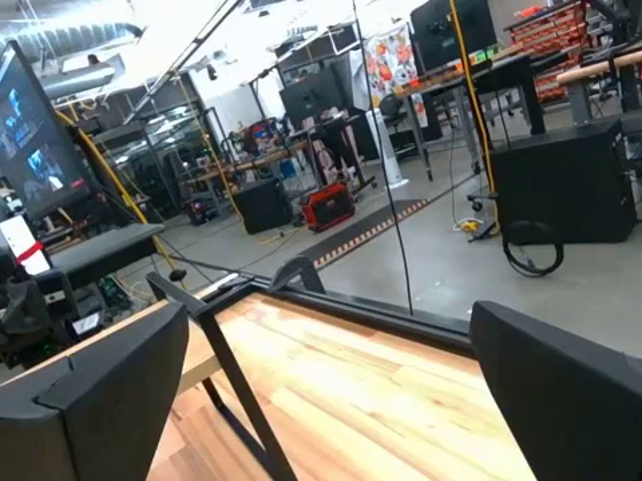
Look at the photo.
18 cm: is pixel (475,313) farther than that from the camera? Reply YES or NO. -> NO
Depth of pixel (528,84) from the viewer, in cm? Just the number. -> 263
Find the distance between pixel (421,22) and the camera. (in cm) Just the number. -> 283
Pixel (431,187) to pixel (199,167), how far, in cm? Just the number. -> 260
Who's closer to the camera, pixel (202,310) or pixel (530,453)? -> pixel (530,453)
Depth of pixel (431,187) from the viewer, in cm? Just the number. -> 421
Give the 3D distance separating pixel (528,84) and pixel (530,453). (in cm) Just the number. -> 297
